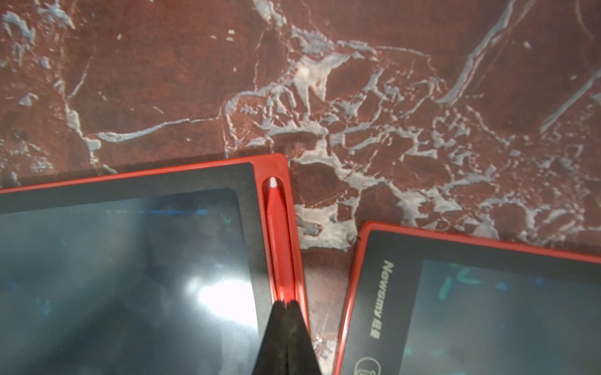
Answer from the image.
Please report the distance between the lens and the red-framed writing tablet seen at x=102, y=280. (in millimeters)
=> approx. 112 mm
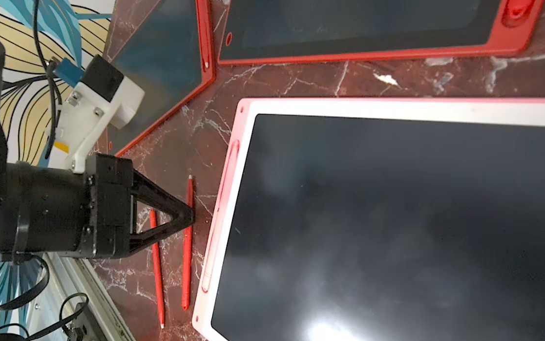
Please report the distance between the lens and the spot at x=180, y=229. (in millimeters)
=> approx. 284 mm
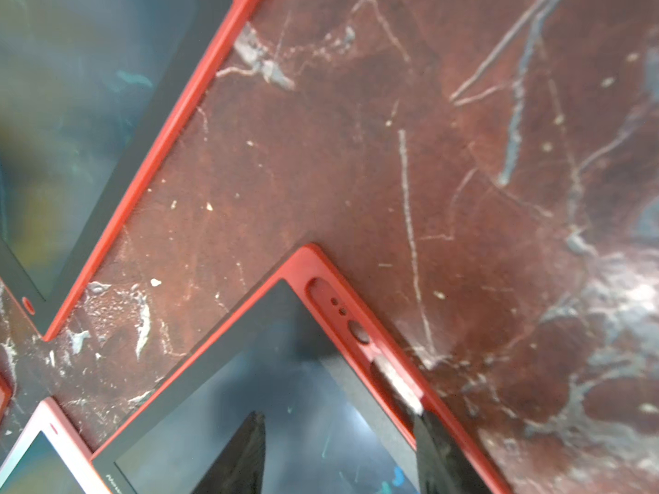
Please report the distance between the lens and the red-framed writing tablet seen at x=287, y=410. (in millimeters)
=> approx. 119 mm
